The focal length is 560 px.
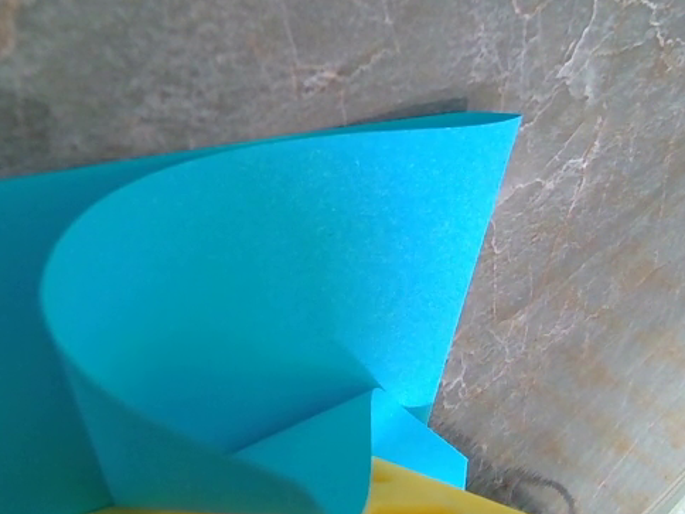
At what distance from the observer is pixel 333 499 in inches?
2.79

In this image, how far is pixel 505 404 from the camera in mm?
144

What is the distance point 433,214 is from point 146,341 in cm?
4.3

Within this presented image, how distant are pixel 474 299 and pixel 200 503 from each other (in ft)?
0.202

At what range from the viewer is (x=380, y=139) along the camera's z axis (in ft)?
0.221

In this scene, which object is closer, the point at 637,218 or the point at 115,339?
the point at 115,339

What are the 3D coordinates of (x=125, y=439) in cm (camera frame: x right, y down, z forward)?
(-2.6, 2.2, 6.4)

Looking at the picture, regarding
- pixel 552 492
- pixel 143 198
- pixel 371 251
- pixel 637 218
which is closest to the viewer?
pixel 143 198

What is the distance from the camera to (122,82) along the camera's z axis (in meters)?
0.046

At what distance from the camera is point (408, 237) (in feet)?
0.260

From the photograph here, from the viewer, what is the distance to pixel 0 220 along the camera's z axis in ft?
0.148

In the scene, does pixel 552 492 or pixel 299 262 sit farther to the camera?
pixel 552 492

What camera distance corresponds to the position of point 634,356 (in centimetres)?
20.7

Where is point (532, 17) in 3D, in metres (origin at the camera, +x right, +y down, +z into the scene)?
(0.026, -0.033, 0.080)

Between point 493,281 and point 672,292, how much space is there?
0.125 meters

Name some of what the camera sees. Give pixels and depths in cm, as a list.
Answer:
- grey marbled counter [644,138]: 12.4 cm

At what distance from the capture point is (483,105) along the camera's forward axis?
82mm

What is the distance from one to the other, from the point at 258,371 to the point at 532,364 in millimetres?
91
